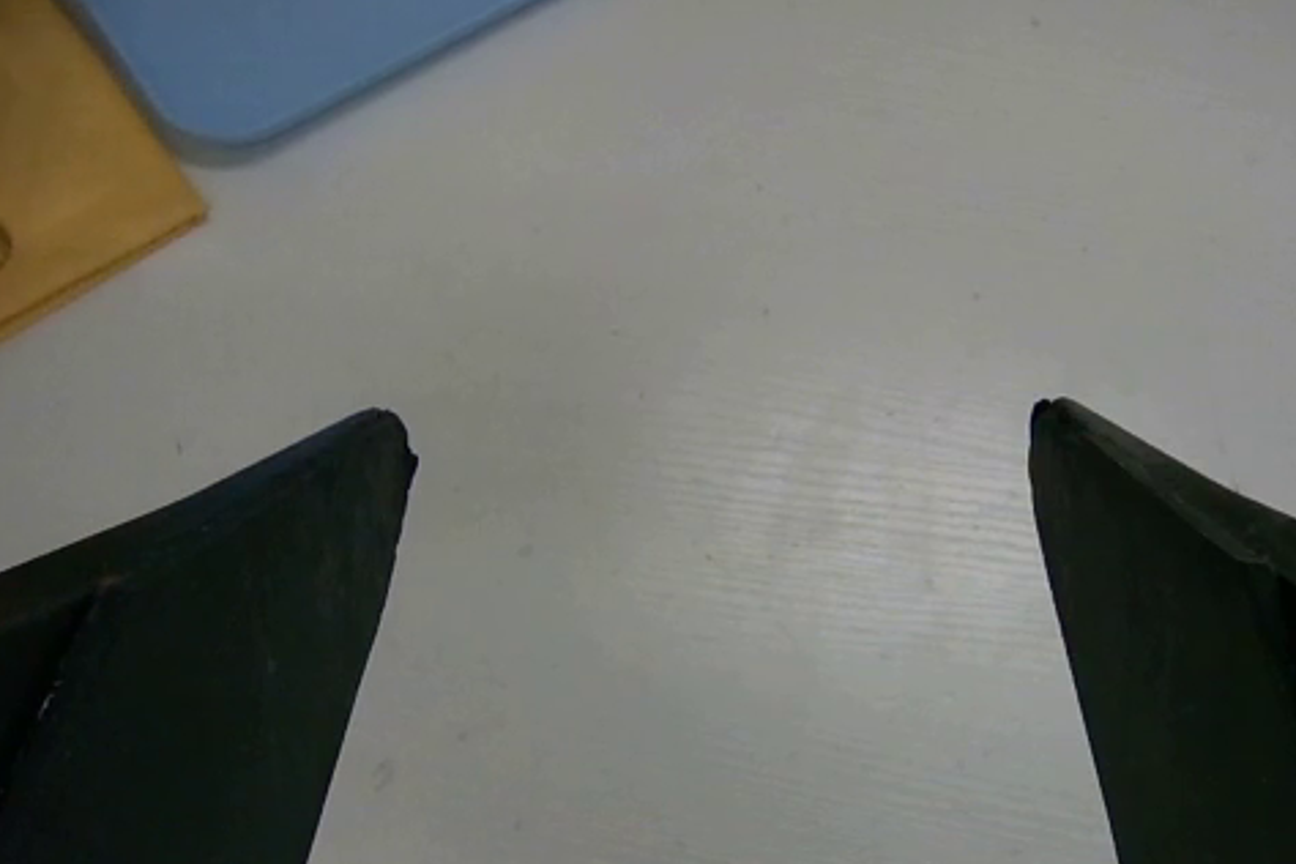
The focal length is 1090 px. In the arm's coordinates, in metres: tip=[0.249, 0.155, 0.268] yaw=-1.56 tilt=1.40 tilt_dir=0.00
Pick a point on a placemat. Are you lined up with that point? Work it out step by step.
Placemat: pixel (77, 179)
Where the gripper would land if lowered vertically: (707, 716)
Offset right in the picture ≈ -0.258 m
Offset up in the picture ≈ 0.200 m
Picture right, in the arm's axes = (cos(yaw), sin(yaw)) = (cos(-1.56), sin(-1.56)) = (0.011, -1.000)
Picture up, in the arm's axes = (-sin(yaw), cos(yaw)) = (1.000, 0.011)
Move = offset right · picture right + offset up · picture up = -0.258 · (0.011, -1.000) + 0.200 · (1.000, 0.011) = (0.197, 0.260) m
New position = tip + move = (0.249, 0.155) + (0.197, 0.260) = (0.446, 0.415) m
Length of the move = √(0.197² + 0.260²) = 0.326 m
Lined up (within 0.02 m)? 0.326 ≥ 0.02, so no
